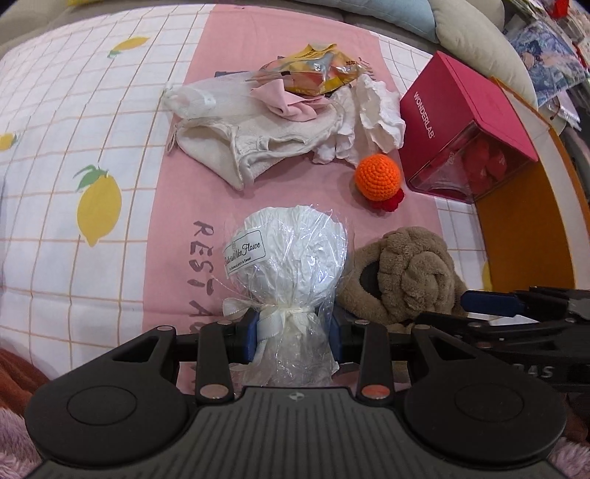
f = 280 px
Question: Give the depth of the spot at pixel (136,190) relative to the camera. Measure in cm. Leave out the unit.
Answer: 20.7

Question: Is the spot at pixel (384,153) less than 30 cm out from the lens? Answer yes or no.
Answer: Yes

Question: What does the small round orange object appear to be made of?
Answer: Crocheted yarn

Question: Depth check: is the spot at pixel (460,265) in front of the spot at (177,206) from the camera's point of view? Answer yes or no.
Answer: No

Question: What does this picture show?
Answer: A robot gripper holds a white item wrapped in clear plastic above a lemon-patterned cloth, with a brown rolled towel, an orange ball, crumpled fabric and a red box nearby.

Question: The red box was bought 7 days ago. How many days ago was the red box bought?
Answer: The red box was bought 7 days ago.

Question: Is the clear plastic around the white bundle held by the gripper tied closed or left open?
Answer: Tied closed

